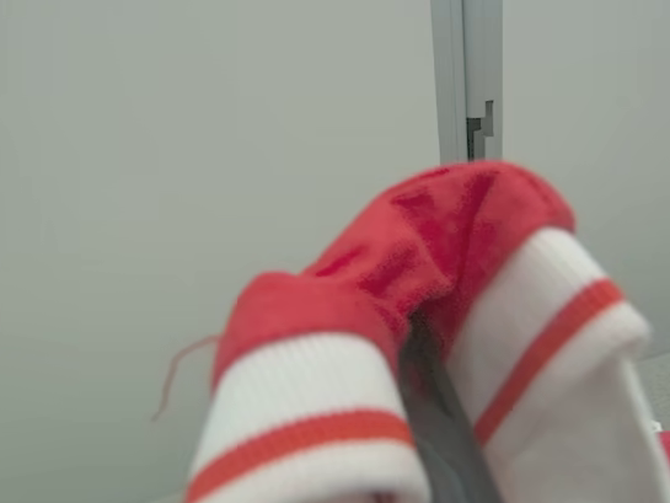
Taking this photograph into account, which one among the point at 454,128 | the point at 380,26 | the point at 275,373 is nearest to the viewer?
the point at 275,373

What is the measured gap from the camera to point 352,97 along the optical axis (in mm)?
536

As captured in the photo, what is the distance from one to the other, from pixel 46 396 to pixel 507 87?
519mm

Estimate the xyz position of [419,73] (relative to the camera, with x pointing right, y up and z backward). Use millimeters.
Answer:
(77, 158, -541)

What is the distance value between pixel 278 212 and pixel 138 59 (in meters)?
0.166

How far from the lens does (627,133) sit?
23.69 inches

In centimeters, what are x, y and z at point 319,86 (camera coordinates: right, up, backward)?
(-1.2, 14.0, -52.8)

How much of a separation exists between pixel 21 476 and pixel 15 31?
409 mm

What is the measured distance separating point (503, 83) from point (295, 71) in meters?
0.195

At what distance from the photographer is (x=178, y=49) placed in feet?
1.636

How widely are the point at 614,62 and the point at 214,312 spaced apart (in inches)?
17.95

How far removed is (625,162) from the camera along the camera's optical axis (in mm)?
614

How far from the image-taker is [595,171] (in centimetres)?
61.0

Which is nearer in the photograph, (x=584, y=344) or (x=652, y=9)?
(x=584, y=344)

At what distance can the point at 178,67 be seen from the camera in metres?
0.503

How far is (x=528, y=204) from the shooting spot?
7.2 cm

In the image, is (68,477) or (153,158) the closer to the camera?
(153,158)

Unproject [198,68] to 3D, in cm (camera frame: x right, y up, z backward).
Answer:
(-10.8, 14.7, -50.6)

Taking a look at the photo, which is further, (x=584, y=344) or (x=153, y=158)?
(x=153, y=158)

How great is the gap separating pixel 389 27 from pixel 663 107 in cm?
30.5

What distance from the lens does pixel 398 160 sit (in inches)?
22.23

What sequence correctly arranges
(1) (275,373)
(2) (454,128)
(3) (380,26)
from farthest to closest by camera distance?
(2) (454,128)
(3) (380,26)
(1) (275,373)

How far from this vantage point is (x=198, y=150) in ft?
1.731
